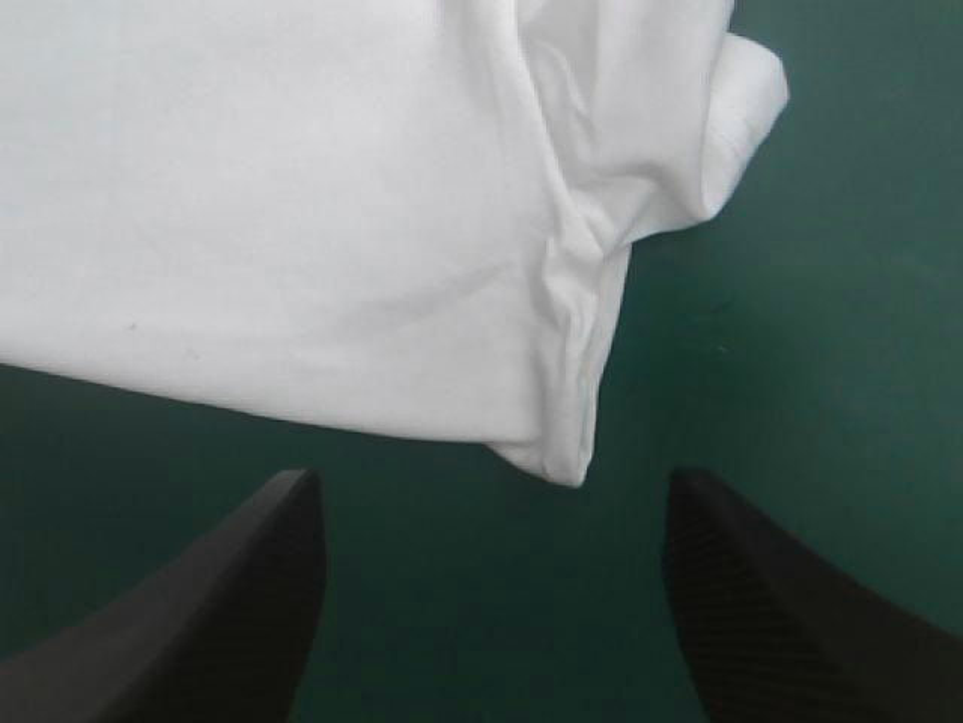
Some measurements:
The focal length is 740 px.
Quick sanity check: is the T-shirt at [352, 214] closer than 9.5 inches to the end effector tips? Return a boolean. True
